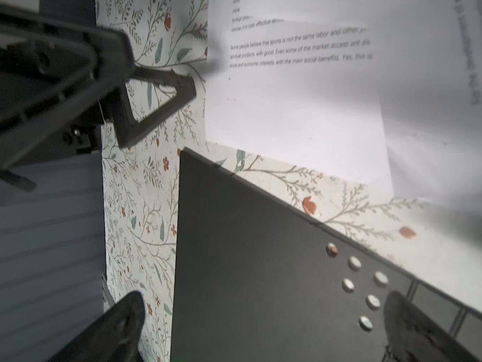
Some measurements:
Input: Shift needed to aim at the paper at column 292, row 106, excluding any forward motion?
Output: right: 2.0 centimetres and up: 4.9 centimetres
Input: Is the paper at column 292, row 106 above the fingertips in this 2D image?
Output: yes
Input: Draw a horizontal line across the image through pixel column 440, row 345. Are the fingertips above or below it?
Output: above
